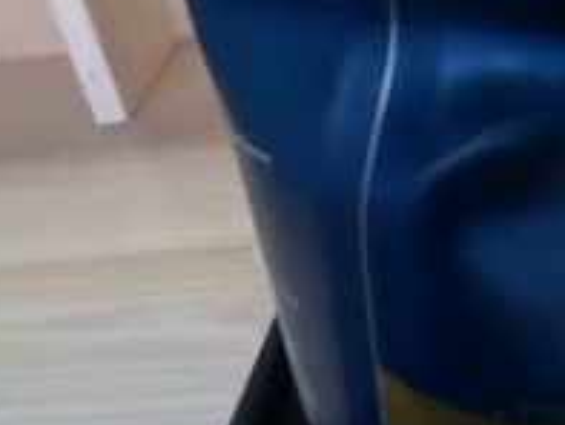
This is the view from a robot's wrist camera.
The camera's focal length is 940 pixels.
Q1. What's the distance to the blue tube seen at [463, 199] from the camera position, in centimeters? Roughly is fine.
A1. 5 cm

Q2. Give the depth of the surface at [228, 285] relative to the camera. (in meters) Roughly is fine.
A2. 0.36 m

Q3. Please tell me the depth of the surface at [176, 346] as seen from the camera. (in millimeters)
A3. 342 mm

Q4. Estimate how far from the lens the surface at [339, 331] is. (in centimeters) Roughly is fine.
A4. 6 cm

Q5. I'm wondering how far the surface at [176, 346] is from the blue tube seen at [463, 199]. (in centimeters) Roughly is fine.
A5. 30 cm

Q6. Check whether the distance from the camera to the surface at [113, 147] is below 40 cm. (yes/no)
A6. No

